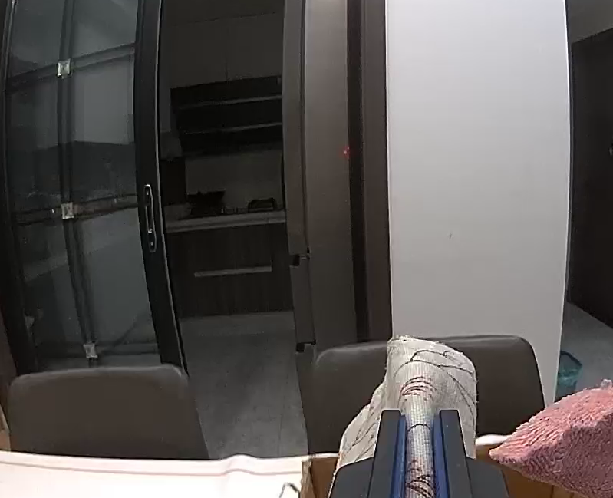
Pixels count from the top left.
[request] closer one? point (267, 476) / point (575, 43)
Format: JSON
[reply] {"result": "point (267, 476)"}
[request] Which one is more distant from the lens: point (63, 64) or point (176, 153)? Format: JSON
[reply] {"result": "point (176, 153)"}
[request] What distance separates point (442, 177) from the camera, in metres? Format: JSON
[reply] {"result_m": 1.35}
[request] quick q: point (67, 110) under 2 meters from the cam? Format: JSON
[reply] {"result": true}
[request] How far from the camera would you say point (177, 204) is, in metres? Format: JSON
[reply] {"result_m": 3.68}
